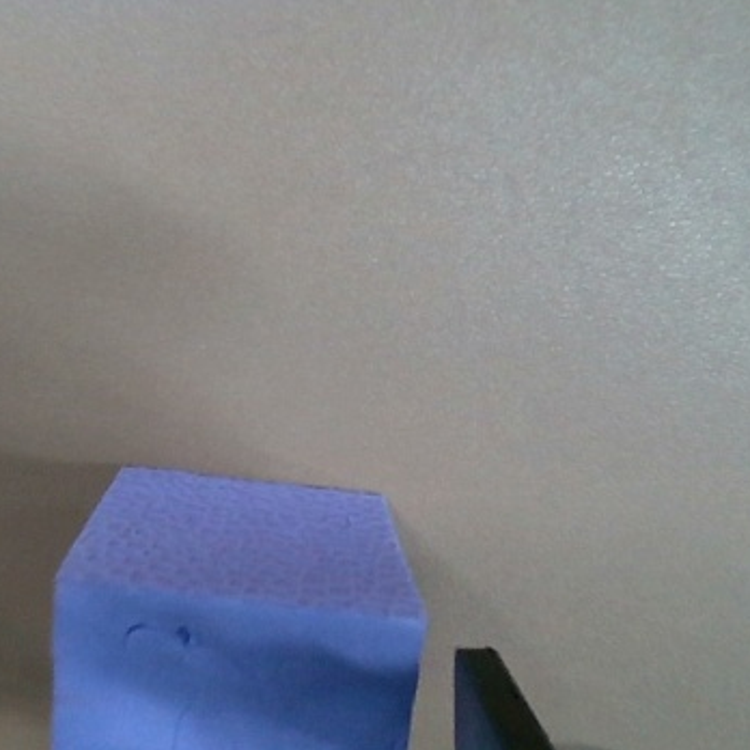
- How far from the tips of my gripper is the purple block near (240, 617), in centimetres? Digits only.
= 4.6
